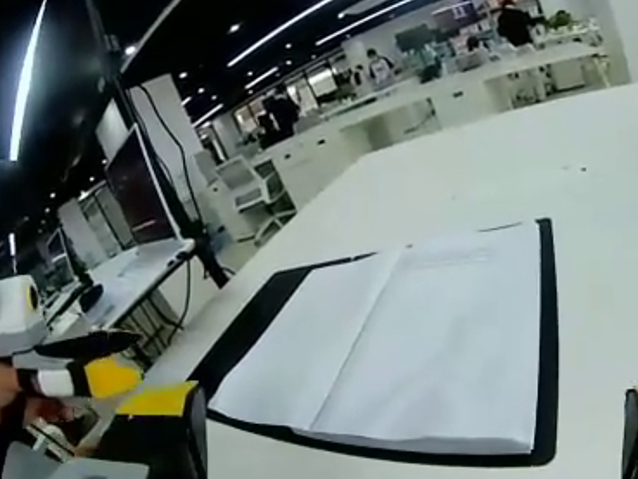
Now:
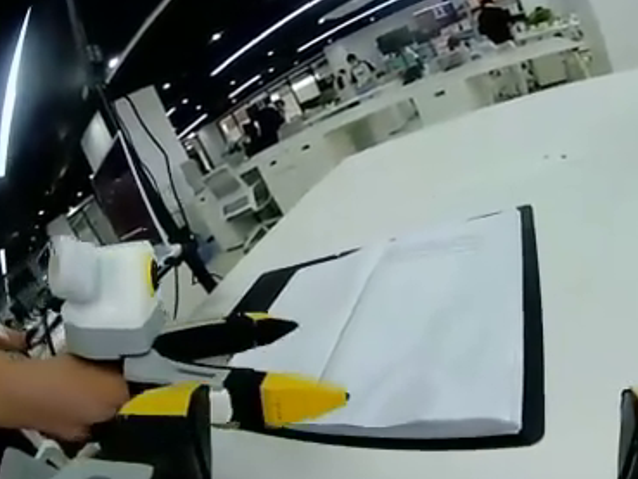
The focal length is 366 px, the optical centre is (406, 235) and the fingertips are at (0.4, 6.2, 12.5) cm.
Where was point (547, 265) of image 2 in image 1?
[564, 281]
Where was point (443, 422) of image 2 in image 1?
[456, 439]
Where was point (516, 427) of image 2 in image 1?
[528, 448]
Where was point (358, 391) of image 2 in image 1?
[371, 402]
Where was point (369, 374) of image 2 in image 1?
[382, 385]
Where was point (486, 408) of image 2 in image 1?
[500, 427]
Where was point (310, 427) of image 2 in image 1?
[320, 435]
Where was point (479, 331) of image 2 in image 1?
[496, 345]
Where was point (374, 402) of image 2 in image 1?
[387, 414]
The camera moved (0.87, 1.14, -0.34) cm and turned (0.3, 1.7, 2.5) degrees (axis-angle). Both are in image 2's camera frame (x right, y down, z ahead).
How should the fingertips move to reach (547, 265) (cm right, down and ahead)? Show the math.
Match in image 1: (564, 281)
Lens distortion: too large to triangulate
Depth ≈ 34.2 cm
Right of the camera ≈ 13.9 cm
Down from the camera ≈ 2.9 cm
Offset = (right, down, depth) − fingertips = (13.9, 2.9, 34.2) − (0.4, 6.2, 12.5) = (13.5, -3.3, 21.7) cm
Between the fingers? no
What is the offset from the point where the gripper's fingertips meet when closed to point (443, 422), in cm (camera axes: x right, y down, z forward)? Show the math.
Match in image 1: (456, 439)
Lens distortion: too large to triangulate
Depth ≈ 22.8 cm
Right of the camera ≈ 2.5 cm
Down from the camera ≈ 12.9 cm
Offset = (right, down, depth) − fingertips = (2.5, 12.9, 22.8) − (0.4, 6.2, 12.5) = (2.1, 6.7, 10.3) cm
Between the fingers? no
